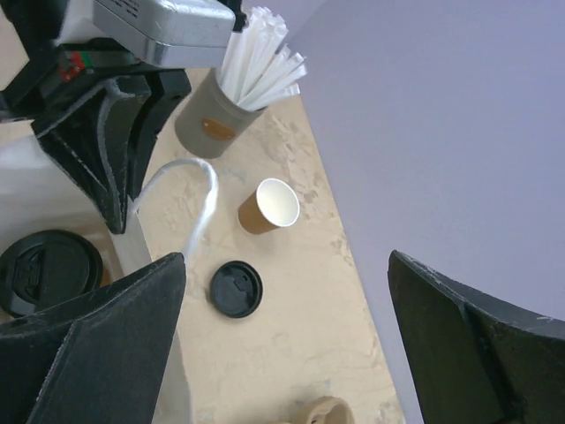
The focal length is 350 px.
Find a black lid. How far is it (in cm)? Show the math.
Pixel: (236, 287)
Opposite edges: (217, 270), (255, 308)
Size in pixels = sqrt((255 - 217)^2 + (308 - 270)^2) = 54 px
Real size ≈ 8.9 cm
Depth = focal length * real size / size in pixels = 350 * 8.9 / 54 = 57.7 cm
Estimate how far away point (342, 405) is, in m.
0.551
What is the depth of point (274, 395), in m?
0.561
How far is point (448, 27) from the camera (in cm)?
62.0
